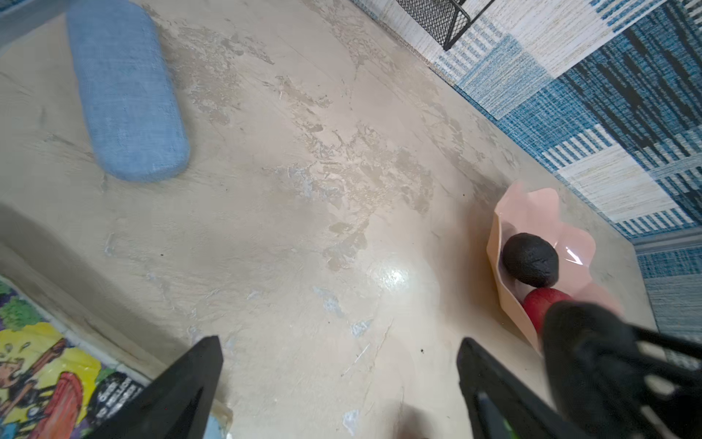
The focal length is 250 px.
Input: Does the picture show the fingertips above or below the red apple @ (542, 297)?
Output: Below.
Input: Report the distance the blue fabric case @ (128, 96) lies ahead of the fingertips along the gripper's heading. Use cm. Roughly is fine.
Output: 14 centimeters.
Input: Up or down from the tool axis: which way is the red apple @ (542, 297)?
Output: Down.
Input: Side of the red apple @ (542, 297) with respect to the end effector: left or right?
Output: Right.
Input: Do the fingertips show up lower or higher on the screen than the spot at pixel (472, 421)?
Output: Higher.
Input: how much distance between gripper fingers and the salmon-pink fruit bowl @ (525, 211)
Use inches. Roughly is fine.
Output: 16 inches.
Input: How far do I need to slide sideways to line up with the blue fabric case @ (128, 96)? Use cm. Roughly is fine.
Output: 16 centimeters left.
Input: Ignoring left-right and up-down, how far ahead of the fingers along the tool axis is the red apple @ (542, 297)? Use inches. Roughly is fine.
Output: 7 inches.
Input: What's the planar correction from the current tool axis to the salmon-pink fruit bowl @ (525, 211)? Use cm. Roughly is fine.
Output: 30 centimeters right and 8 centimeters down.
